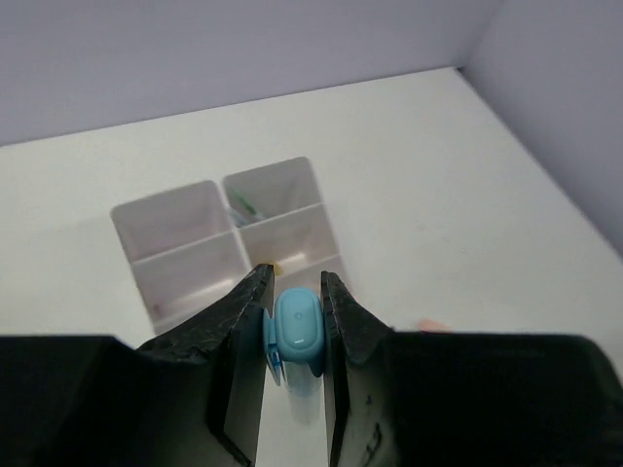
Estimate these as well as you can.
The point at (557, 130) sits 65.8 centimetres from the camera.
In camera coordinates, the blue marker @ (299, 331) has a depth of 10.4 centimetres.
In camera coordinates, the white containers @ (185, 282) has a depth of 39.0 centimetres.
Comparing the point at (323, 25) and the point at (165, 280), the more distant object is the point at (323, 25).
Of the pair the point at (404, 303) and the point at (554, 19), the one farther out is the point at (554, 19).
